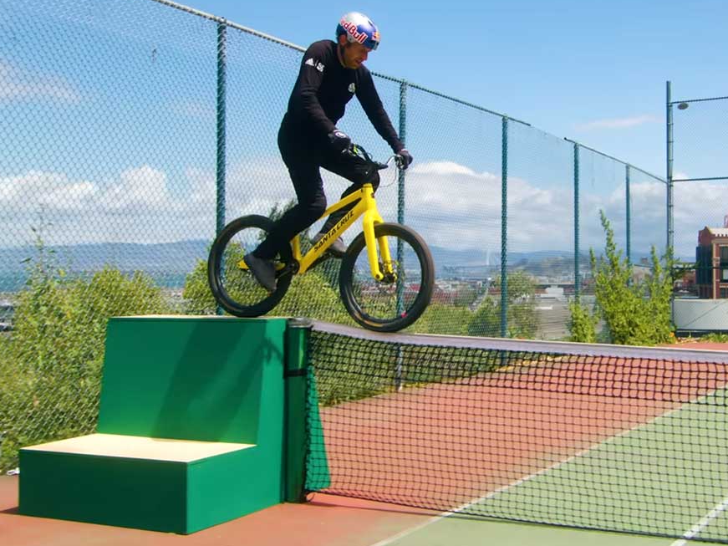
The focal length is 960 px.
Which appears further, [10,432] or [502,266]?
[502,266]

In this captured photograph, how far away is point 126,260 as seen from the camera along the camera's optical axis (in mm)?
7948

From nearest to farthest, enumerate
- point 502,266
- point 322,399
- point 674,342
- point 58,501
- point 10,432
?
1. point 58,501
2. point 10,432
3. point 322,399
4. point 502,266
5. point 674,342

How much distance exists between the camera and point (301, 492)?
251 inches

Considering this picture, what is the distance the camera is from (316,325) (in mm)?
6514

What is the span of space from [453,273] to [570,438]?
3.97 meters

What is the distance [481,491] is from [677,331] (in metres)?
17.0

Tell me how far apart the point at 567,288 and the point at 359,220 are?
10.3 meters

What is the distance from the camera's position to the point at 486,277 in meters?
13.2

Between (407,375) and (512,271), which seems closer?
(407,375)

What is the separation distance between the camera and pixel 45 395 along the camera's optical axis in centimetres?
758

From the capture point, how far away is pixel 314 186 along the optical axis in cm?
621

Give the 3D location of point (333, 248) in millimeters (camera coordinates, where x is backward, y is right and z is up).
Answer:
(-6492, -187, 162)

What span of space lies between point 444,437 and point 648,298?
11.4 meters

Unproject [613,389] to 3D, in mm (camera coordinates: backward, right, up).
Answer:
(-10434, 2775, -1303)

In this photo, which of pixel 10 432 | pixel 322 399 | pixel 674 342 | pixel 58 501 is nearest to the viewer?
pixel 58 501

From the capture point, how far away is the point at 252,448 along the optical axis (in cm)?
611

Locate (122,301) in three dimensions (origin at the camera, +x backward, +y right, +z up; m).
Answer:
(-8.09, -1.90, -0.23)

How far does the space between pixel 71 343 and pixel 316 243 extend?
7.81 ft

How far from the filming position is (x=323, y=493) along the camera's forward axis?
656cm

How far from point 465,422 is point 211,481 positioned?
3.52 m

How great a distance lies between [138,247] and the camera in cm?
794

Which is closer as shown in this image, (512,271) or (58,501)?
(58,501)
